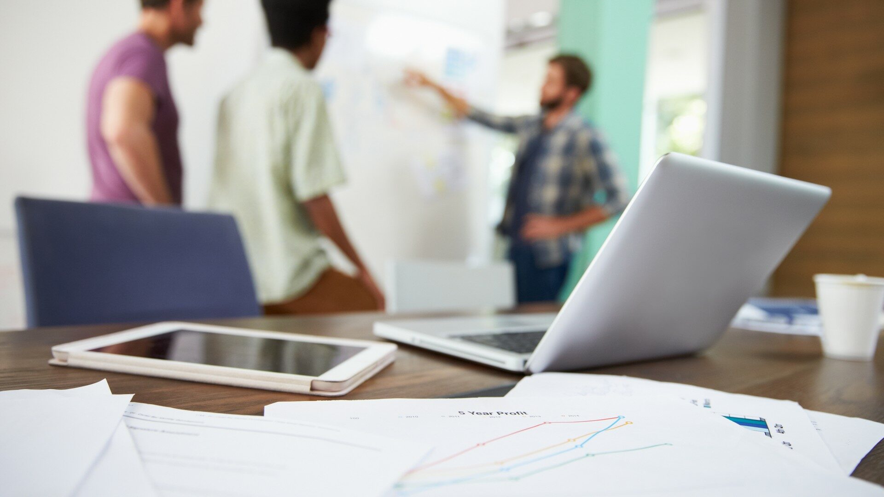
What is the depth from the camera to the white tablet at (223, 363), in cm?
53.7
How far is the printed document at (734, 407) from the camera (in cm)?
49.3
